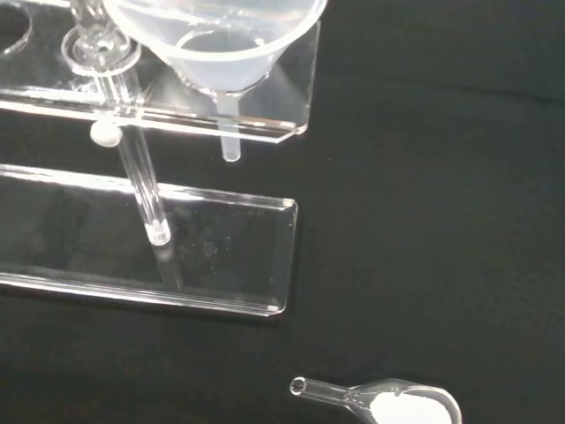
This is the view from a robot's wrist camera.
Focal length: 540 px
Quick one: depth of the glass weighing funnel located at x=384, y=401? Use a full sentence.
The camera is separated from the glass weighing funnel located at x=384, y=401 by 34.3 cm.
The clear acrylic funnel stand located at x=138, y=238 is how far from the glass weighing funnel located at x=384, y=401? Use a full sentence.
The direct distance between the glass weighing funnel located at x=384, y=401 and the clear acrylic funnel stand located at x=138, y=238 works out to 20.9 cm.
